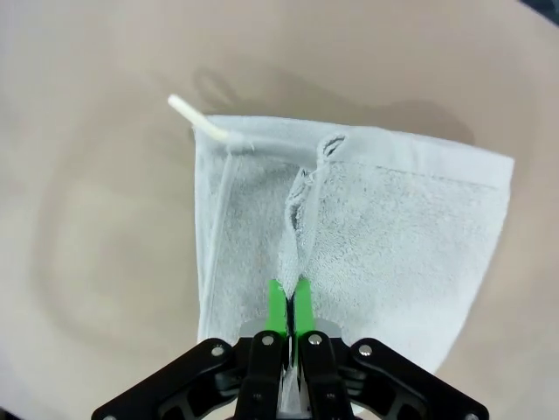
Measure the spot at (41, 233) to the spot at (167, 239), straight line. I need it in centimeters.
11.6 centimetres.
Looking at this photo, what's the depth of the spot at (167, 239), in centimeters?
20.3 centimetres.
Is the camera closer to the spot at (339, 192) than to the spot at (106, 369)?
Yes.
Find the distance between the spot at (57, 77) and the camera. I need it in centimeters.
16.4 centimetres.
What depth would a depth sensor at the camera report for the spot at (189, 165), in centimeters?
18.7 centimetres.
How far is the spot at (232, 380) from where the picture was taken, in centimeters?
9.6 centimetres.
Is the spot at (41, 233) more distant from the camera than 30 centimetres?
No.
